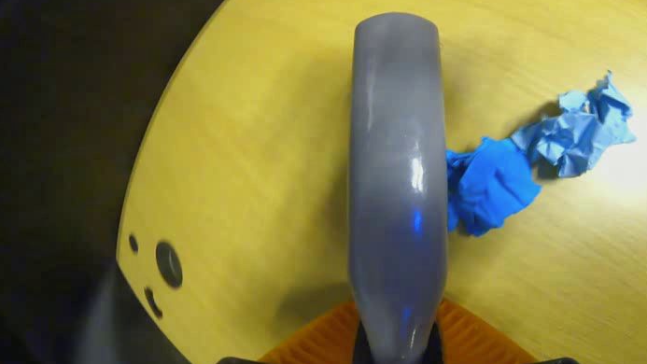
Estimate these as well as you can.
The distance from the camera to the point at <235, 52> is 22.9 cm.
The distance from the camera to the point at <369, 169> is 10.5 cm.
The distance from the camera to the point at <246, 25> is 23.0 cm.
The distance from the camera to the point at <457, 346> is 8.5 cm.
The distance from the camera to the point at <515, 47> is 11.8 cm.
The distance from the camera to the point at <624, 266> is 8.2 cm.
